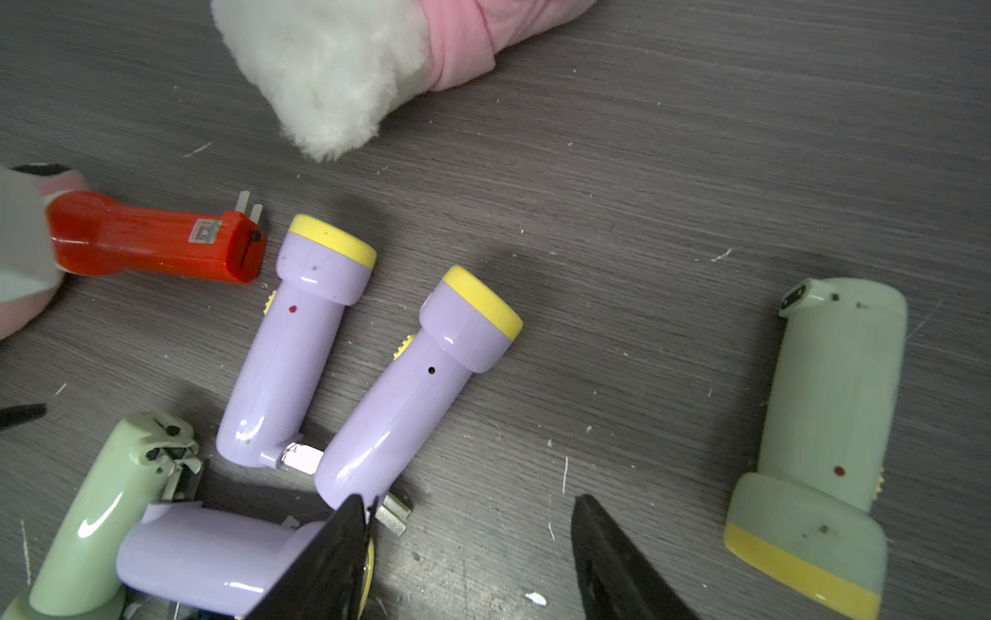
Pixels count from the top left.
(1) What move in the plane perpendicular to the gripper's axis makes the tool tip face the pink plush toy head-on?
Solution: 5.9 cm to the left and 11.1 cm up.
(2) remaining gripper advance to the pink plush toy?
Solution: About 10.9 cm.
